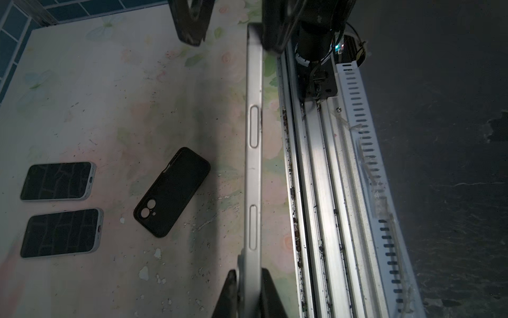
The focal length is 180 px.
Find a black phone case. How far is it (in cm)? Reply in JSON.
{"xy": [177, 183], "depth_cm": 33.2}
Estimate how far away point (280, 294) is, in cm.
26.4
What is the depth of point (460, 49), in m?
0.335
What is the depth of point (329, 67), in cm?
34.6
